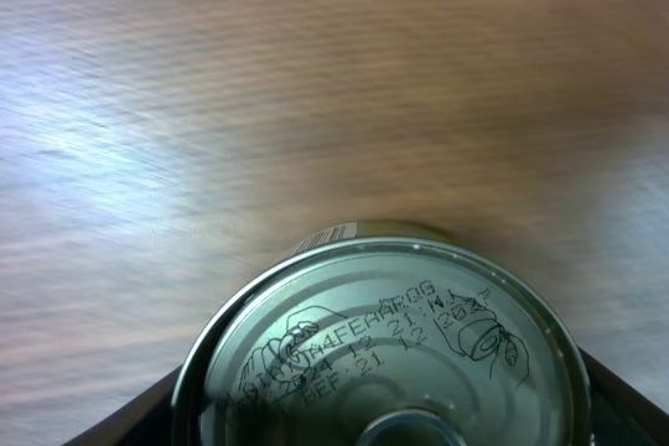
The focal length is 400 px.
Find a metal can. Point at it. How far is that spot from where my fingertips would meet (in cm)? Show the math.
Where the fingertips would meet: pixel (385, 366), depth ≈ 9.5 cm
Metal can: pixel (387, 345), depth ≈ 7.3 cm
Forward = object depth − fingertip depth = 7.3 − 9.5 = -2.2 cm
Right of the fingertips ≈ 0.0 cm
Down from the fingertips ≈ -1.2 cm
Total distance = √(forward² + right² + down²) = √((-2.2)² + 0.0² + (-1.2)²) = 2.5 cm
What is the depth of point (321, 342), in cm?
7.3
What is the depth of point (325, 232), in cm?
9.8
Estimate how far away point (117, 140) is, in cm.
9.5
